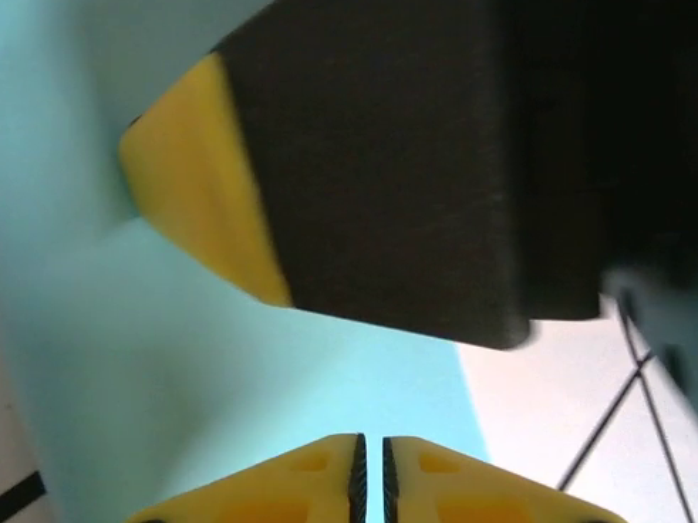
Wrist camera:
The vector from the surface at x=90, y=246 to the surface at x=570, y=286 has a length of 79 millimetres.
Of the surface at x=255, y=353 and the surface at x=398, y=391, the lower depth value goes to the surface at x=255, y=353.
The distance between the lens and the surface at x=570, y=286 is 79 millimetres.
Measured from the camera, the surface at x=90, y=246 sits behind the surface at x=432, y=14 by 37 millimetres.
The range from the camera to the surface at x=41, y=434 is 91 millimetres.
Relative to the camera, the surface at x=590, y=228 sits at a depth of 75 millimetres.
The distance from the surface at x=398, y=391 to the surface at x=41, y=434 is 78 millimetres.
